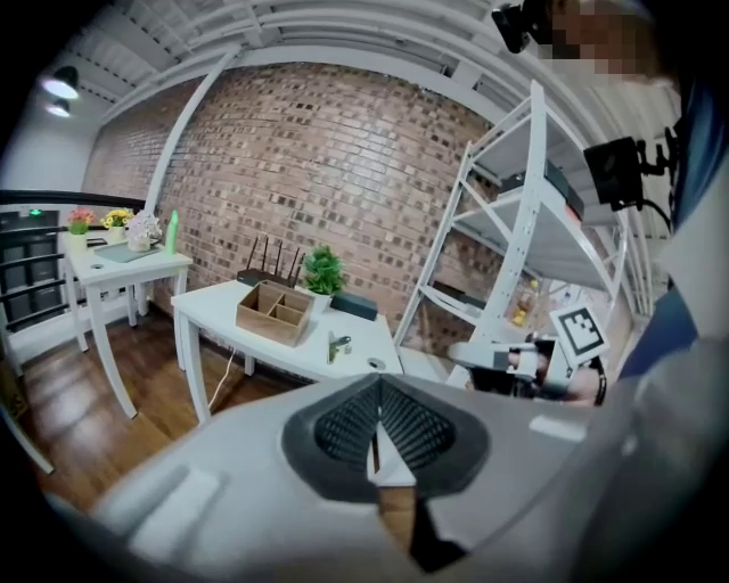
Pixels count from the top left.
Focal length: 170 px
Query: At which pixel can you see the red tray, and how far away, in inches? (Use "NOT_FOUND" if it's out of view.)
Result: NOT_FOUND
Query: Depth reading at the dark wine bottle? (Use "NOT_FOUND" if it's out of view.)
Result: NOT_FOUND
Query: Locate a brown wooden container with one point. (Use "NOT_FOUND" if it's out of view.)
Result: [275, 312]
